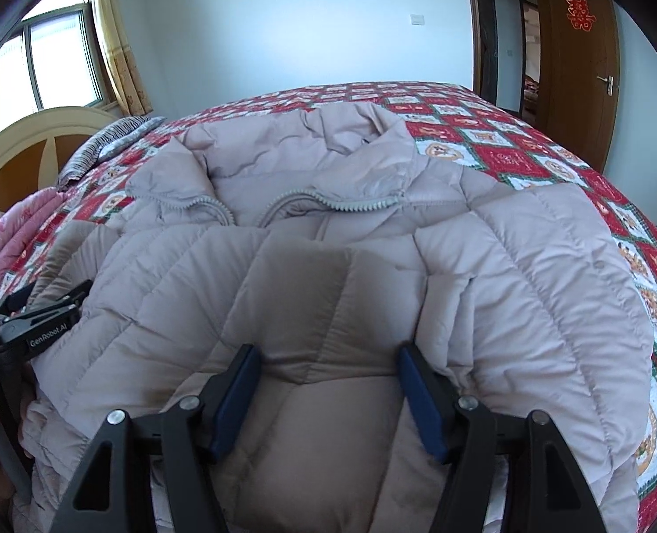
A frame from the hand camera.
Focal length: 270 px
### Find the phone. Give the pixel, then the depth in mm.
I can't find the phone in this picture.

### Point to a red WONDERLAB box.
I can't answer that: there isn't a red WONDERLAB box in the photo.

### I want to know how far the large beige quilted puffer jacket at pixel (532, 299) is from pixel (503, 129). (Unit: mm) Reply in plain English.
461 mm

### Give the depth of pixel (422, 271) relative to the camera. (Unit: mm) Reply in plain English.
Roughly 124 mm from the viewpoint.

